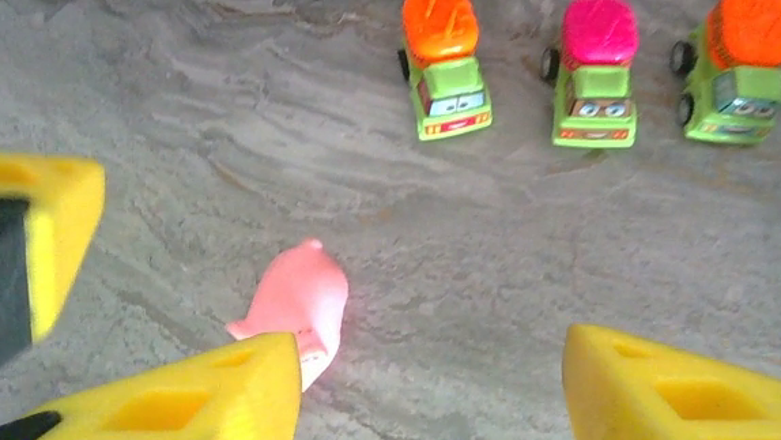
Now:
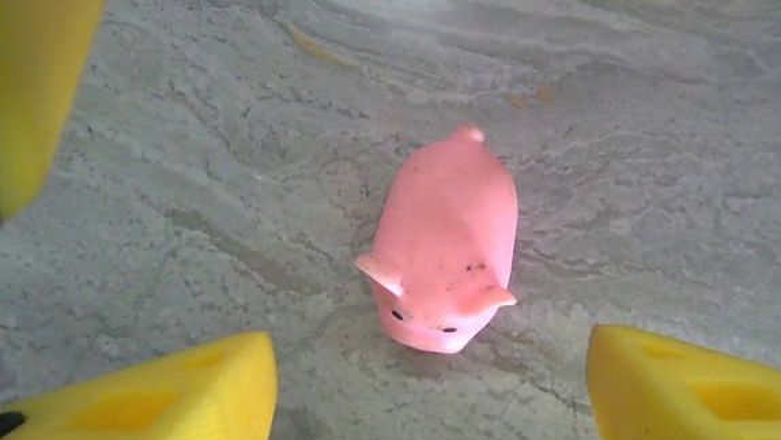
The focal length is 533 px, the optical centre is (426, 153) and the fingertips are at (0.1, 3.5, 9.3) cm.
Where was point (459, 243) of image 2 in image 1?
[295, 315]
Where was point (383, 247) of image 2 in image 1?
[249, 318]
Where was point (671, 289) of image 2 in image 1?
[458, 353]
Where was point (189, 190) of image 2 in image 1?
[136, 276]
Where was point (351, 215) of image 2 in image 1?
[244, 297]
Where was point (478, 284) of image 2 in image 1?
[305, 342]
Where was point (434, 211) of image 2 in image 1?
[282, 293]
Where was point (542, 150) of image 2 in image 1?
[377, 253]
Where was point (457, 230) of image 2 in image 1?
[295, 307]
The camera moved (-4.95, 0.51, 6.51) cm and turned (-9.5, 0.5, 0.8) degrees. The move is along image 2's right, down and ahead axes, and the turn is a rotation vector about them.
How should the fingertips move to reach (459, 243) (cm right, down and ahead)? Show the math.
In image 1: (295, 315)
Lens distortion: small
Without the rotation = (295, 315) rotated by (9.5, -0.5, -0.8) degrees = (296, 224)
Shift in x = 296 - 459 = -163 px
Pixels from centre = 296 - 426 = -130 px
Depth = (focal length * move right - pixels from centre * move ahead) / shift = (533 * (-4.95) - (-130) * 6.51) / (-163) = (-2638.35 - (-846.3)) / (-163) = -1792.05 / (-163) = 11.0 cm
Right of the camera = (x - centre x) * depth / focal length = (459 - 426) * 11.0 / 533 = 0.7 cm
Down from the camera = (y - centre y) * depth / focal length = (243 - 153) * 11.0 / 533 = 1.9 cm
Offset = (right, down, depth) - fingertips = (0.7, 1.9, 11.0) - (0.1, 3.5, 9.3) = (0.6, -1.6, 1.7) cm
Would closing now pinch that exact spot? no
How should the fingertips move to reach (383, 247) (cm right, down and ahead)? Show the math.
In image 1: (249, 318)
Lens distortion: small
Without the rotation = (249, 318) rotated by (9.5, -0.5, -0.8) degrees = (252, 228)
Shift in x = 252 - 383 = -131 px
Pixels from centre = 252 - 426 = -174 px
Depth = (focal length * move right - pixels from centre * move ahead) / shift = (533 * (-4.95) - (-174) * 6.51) / (-131) = (-2638.35 - (-1132.74)) / (-131) = -1505.61 / (-131) = 11.5 cm
Right of the camera = (x - centre x) * depth / focal length = (383 - 426) * 11.5 / 533 = -0.9 cm
Down from the camera = (y - centre y) * depth / focal length = (247 - 153) * 11.5 / 533 = 2.0 cm
Offset = (right, down, depth) - fingertips = (-0.9, 2.0, 11.5) - (0.1, 3.5, 9.3) = (-1.0, -1.5, 2.2) cm
Would closing now pinch that exact spot? no
